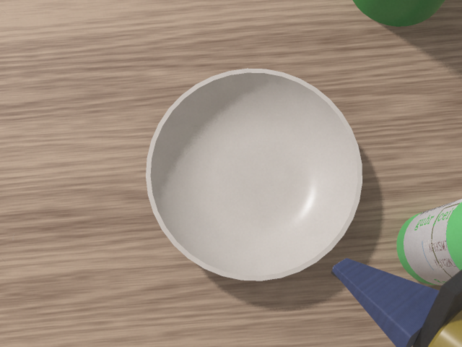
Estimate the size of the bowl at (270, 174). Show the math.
Physical span ≈ 13.7 cm
Edge pixels: (146, 174), (362, 174)
Apparent span = 362 − 146 = 216 px
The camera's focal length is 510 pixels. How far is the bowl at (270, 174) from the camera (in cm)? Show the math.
Depth = focal length × physical span ÷ apparent span = 510 × 13.7 ÷ 216 = 32.3 cm
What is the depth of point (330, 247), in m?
0.313
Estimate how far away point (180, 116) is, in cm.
33.8
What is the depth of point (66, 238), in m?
0.346
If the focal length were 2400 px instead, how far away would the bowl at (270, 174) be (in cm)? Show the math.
Depth = focal length × physical span ÷ apparent span = 2400 × 13.7 ÷ 216 = 152.2 cm
